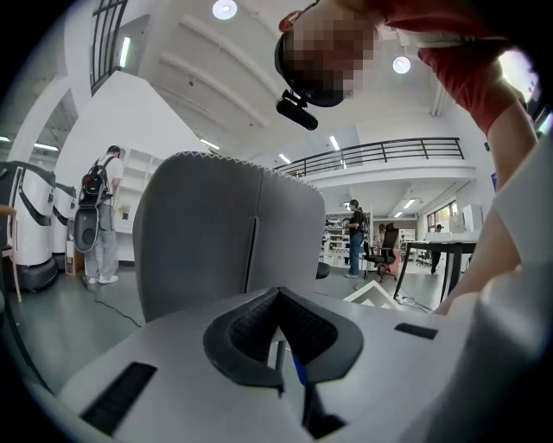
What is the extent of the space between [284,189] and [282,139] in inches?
236.14

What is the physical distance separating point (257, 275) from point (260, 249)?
4.3 cm

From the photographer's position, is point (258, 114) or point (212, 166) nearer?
point (212, 166)

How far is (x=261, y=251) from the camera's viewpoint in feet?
0.635

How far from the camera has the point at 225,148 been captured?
20.026 feet

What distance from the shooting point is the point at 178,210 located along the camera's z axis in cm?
14.3

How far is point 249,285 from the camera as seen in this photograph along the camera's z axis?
0.192 m

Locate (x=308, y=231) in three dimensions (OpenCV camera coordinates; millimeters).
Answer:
(57, 18, 227)

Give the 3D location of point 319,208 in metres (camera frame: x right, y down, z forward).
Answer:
(0.078, -0.023, 0.231)

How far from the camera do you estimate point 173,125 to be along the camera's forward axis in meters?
1.799

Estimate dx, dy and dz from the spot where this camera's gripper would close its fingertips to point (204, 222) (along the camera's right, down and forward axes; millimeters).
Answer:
(-102, -52, 48)

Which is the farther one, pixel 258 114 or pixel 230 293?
pixel 258 114

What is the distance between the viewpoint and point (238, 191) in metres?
0.171

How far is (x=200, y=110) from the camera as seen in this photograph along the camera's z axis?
12.432 ft

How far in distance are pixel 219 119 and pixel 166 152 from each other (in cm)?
405.1

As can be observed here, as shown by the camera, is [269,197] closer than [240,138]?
Yes

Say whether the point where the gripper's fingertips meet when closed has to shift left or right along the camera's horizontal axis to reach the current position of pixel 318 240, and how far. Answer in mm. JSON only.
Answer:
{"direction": "right", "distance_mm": 72}

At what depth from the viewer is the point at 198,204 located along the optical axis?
0.152 m

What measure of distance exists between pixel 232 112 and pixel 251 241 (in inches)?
241.94

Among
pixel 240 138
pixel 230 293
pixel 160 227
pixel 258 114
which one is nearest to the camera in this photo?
pixel 160 227

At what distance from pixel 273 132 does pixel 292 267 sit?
630.0 centimetres

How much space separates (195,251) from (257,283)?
0.105 metres

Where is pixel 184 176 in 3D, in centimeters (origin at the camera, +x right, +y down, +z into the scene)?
(-11.6, -5.7, 14.0)

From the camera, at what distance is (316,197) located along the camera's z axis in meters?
0.226

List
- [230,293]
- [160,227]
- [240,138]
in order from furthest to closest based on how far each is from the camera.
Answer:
1. [240,138]
2. [230,293]
3. [160,227]

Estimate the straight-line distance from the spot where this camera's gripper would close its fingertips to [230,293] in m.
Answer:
0.121

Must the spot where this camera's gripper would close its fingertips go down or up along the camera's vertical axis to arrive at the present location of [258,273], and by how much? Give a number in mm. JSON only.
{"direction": "down", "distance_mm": 29}
